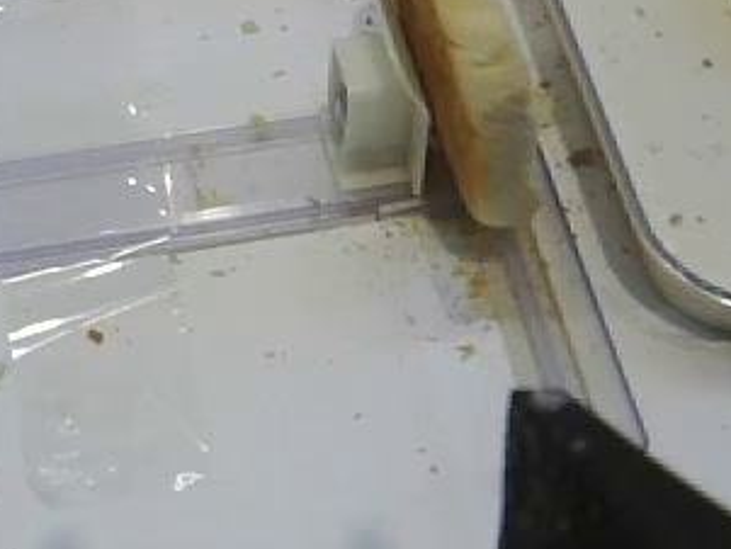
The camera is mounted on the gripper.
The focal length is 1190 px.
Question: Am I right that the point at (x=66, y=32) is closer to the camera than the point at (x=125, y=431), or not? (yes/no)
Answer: no

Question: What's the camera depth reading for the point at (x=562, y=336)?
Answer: 11.8 inches

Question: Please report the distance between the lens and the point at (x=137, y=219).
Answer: 12.2 inches

